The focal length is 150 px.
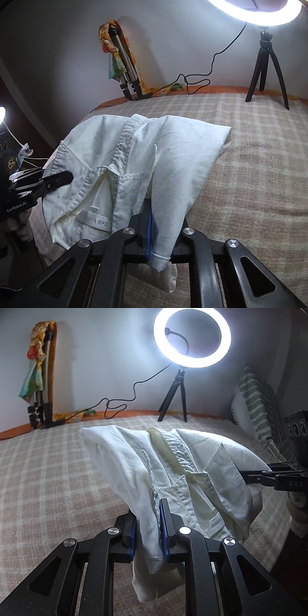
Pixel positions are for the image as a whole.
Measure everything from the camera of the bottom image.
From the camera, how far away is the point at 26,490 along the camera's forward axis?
190 millimetres

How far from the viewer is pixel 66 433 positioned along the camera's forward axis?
1.124 ft

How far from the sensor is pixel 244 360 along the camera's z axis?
0.60 m

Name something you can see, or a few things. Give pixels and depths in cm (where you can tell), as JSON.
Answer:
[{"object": "white folded shirt", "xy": [176, 469]}, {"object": "coloured cloth", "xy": [40, 379], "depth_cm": 25.5}, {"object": "striped pillow", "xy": [256, 407], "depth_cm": 65.1}, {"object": "tripod", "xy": [180, 378], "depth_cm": 45.1}]

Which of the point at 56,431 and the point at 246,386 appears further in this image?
the point at 246,386

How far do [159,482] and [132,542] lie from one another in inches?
2.44

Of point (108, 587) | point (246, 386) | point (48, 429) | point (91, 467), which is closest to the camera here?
point (108, 587)

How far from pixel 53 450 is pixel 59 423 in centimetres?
13.2

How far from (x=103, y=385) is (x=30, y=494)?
0.41m

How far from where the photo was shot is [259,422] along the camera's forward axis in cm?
65.4

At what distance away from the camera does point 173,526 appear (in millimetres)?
80

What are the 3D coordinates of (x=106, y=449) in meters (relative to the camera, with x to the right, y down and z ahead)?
(-0.040, -0.011, 0.119)

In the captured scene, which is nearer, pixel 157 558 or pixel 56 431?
pixel 157 558

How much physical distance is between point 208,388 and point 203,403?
87 mm

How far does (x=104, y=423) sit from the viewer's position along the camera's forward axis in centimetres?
42.0

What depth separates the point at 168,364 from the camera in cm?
47.4

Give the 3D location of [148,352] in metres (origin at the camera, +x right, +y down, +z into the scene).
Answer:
(-0.018, -0.390, 0.413)

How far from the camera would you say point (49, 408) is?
1.093 feet
